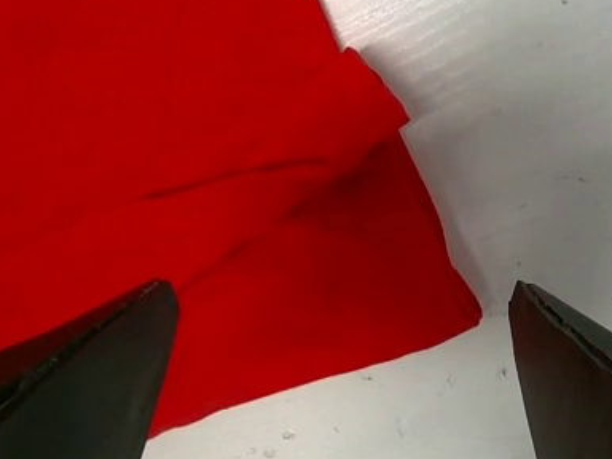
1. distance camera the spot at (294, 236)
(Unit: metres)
Its depth is about 0.233 m.
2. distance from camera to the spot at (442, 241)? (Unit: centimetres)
22.1 cm or so.
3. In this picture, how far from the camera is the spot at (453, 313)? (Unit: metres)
Around 0.232 m.
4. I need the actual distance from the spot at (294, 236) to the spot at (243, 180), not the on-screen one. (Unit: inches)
~1.1 in
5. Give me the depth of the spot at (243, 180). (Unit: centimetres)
The camera is 22.6 cm from the spot at (243, 180).
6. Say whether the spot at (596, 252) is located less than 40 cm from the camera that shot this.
yes
